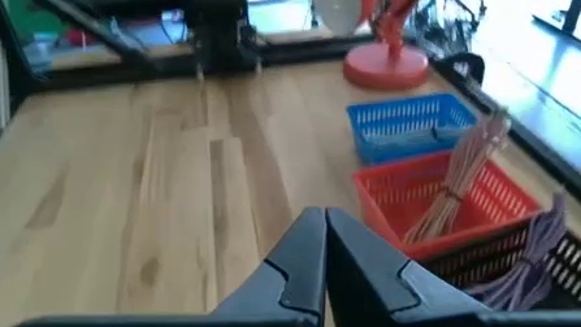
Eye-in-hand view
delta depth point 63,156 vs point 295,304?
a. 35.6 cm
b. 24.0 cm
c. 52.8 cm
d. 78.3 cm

c

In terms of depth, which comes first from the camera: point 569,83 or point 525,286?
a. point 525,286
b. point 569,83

a

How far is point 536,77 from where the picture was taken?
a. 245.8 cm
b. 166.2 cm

a

